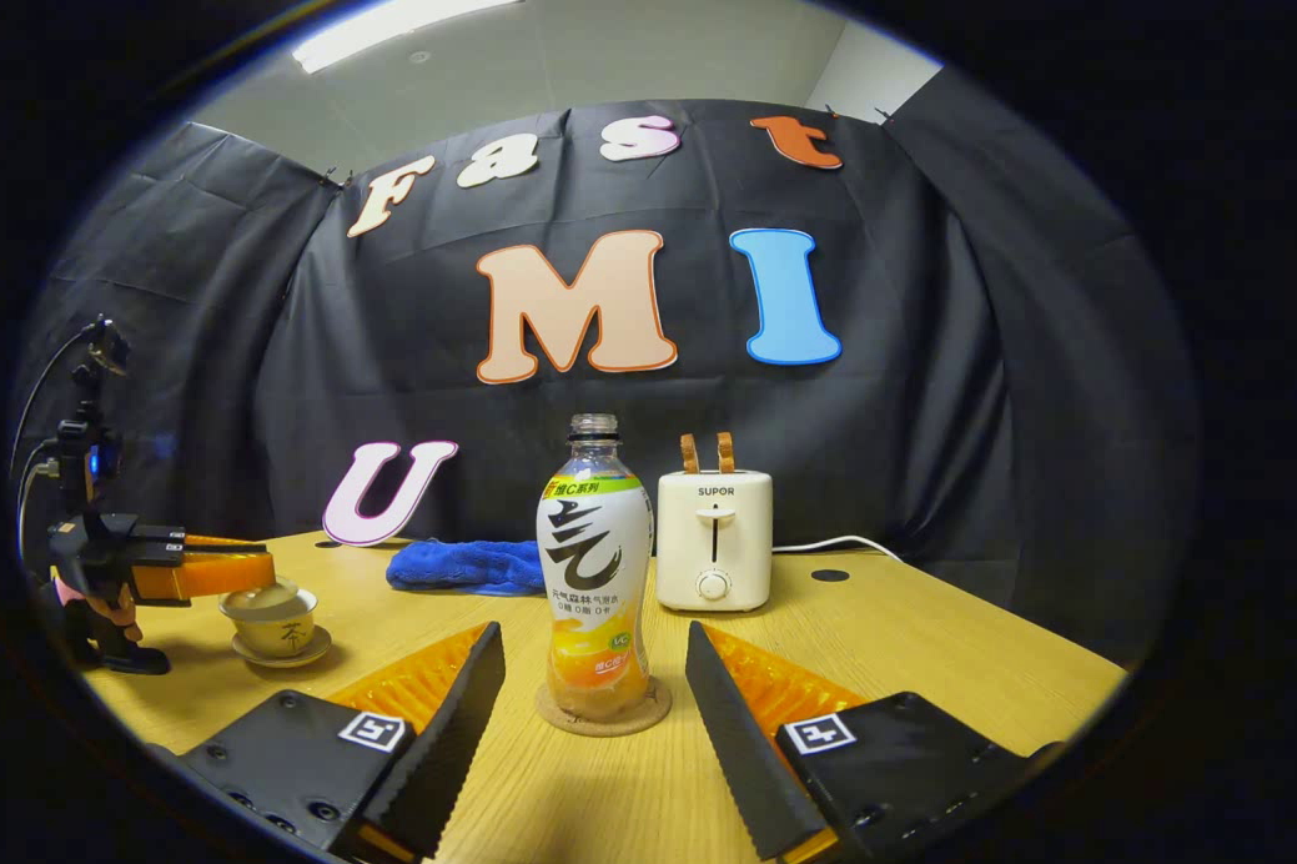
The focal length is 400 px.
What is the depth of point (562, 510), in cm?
20.2
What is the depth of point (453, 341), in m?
0.745
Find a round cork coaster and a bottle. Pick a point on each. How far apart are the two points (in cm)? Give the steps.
Round cork coaster: pixel (647, 713), depth ≈ 21.3 cm
Bottle: pixel (597, 522), depth ≈ 19.6 cm
Gap in the image plane ≈ 15.7 cm
Depth gap = 21.3 - 19.6 = 1.7 cm
Total distance = sqrt(gap in the image plane^2 + depth gap^2) = sqrt(15.7^2 + 1.7^2) = 15.8 cm
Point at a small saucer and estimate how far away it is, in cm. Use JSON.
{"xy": [320, 644], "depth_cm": 23.4}
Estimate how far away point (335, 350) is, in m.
0.824
